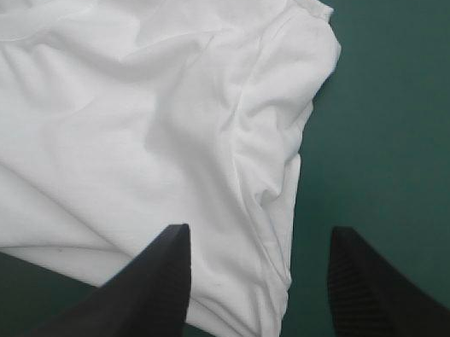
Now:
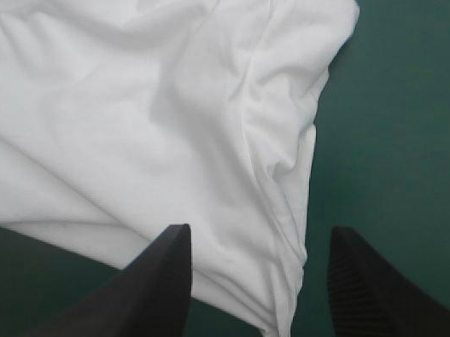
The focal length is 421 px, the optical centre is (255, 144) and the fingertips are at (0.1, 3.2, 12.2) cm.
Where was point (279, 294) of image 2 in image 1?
[264, 317]
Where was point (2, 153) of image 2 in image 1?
[4, 179]
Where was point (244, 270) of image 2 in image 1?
[232, 293]
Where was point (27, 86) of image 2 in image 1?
[29, 114]
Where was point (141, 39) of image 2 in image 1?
[139, 71]
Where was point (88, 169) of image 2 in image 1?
[86, 195]
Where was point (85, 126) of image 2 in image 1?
[84, 153]
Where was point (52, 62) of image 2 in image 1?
[53, 92]
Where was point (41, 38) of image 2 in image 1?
[43, 69]
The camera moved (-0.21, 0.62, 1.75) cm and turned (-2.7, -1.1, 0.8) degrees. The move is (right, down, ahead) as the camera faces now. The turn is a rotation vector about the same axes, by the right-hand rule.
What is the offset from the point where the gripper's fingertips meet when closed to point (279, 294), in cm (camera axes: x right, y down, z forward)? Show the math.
In image 1: (264, 317)
Lens distortion: small
With the camera's turn undone = (264, 317) rotated by (2.7, 1.1, -0.8) degrees = (274, 294)
Disparity in x = 274 − 279 = -5 px, too small to triangulate
Depth by eye ≈ 28.0 cm
Right of the camera = (x − centre x) × depth / focal length = (279 − 255) × 28.0 / 421 = 1.6 cm
Down from the camera = (y − centre y) × depth / focal length = (294 − 144) × 28.0 / 421 = 10.0 cm
Offset = (right, down, depth) − fingertips = (1.6, 10.0, 28.0) − (0.1, 3.2, 12.2) = (1.5, 6.8, 15.8) cm
Between the fingers? no
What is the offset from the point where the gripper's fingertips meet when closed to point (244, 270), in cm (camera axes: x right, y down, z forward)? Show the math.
In image 1: (232, 293)
Lens distortion: small
With the camera's turn undone = (232, 293) rotated by (2.7, 1.1, -0.8) degrees = (242, 271)
Disparity in x = 242 − 244 = -2 px, too small to triangulate
Depth by eye ≈ 28.7 cm
Right of the camera = (x − centre x) × depth / focal length = (244 − 255) × 28.7 / 421 = -0.7 cm
Down from the camera = (y − centre y) × depth / focal length = (270 − 144) × 28.7 / 421 = 8.6 cm
Offset = (right, down, depth) − fingertips = (-0.7, 8.6, 28.7) − (0.1, 3.2, 12.2) = (-0.8, 5.4, 16.5) cm
Between the fingers? no
